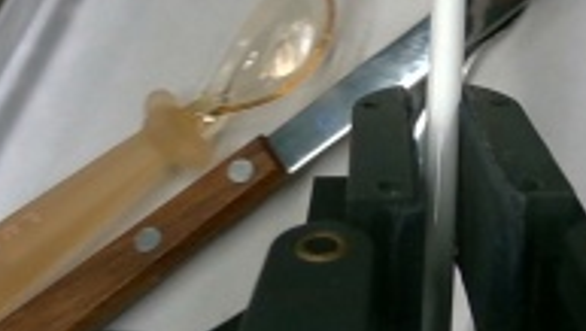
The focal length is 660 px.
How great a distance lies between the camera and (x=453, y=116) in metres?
0.10

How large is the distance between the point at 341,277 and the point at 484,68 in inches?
4.60

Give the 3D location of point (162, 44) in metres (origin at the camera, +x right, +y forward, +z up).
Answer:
(-0.038, 0.196, 0.036)

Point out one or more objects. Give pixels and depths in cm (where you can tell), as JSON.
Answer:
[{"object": "thin white stick", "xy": [441, 4]}, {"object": "wooden-handled knife", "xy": [189, 223], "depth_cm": 16.6}, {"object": "amber plastic spoon", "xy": [189, 126], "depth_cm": 17.6}]

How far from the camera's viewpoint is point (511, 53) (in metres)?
0.17

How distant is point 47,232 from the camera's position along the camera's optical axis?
175mm

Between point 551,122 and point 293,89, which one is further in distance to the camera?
point 293,89

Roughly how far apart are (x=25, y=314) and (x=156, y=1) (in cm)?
9.3

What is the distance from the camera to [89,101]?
0.645 feet

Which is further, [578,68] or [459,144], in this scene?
[578,68]

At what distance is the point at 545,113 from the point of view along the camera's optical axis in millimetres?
160

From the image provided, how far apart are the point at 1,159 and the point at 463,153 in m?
0.15

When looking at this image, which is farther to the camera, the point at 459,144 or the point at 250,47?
the point at 250,47

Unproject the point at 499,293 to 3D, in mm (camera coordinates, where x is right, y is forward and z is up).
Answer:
(25, 78, -15)

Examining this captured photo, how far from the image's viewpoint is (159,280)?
0.17 metres

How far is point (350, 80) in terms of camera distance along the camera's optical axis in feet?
0.56

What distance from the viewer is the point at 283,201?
6.78 inches

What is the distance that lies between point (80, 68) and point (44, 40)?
0.02 m
